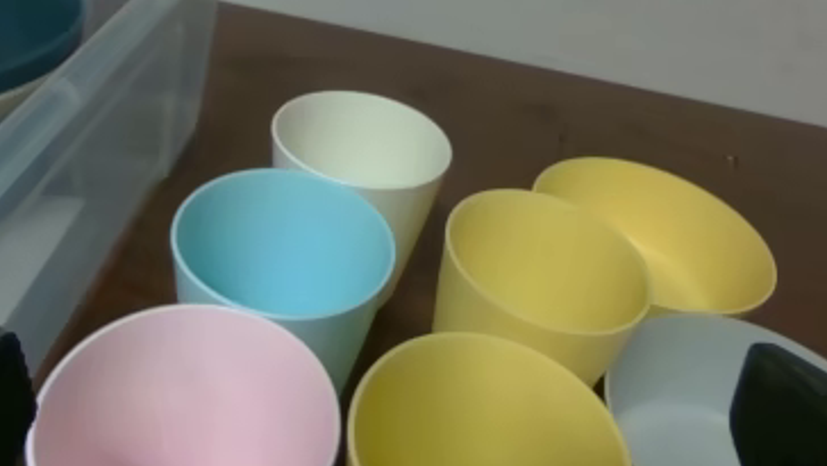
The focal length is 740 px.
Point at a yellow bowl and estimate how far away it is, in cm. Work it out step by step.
Position in the image: (707, 255)
Opposite edges: (594, 157), (744, 313)
Apparent size = √((744 - 594)² + (313 - 157)²) = 216 px
Actual size ≈ 10.7 cm
Depth = focal length × actual size / apparent size = 740 × 10.7 / 216 = 36.7 cm
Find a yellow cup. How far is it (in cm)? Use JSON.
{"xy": [485, 442], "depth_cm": 23.9}
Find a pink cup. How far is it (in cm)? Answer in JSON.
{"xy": [182, 439], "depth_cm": 23.7}
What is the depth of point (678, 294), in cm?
39.3
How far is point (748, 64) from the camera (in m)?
0.59
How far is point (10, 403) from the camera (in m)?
0.09
